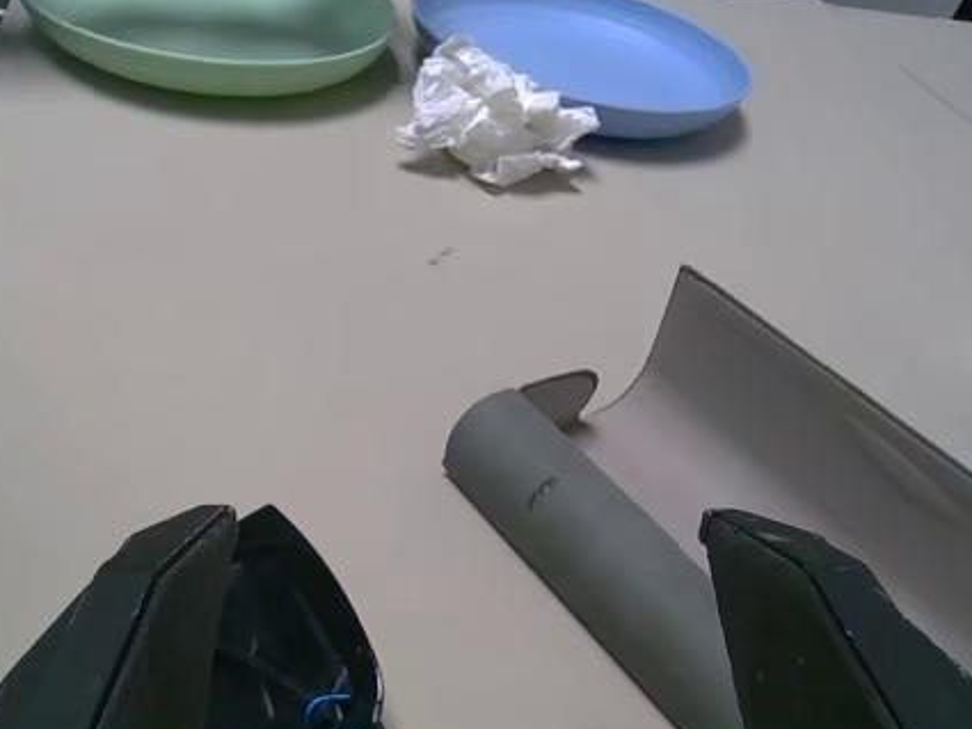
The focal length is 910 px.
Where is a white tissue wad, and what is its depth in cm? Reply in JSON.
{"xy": [481, 113], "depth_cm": 39.0}
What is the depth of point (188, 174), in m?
0.363
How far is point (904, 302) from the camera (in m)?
0.398
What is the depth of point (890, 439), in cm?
24.5
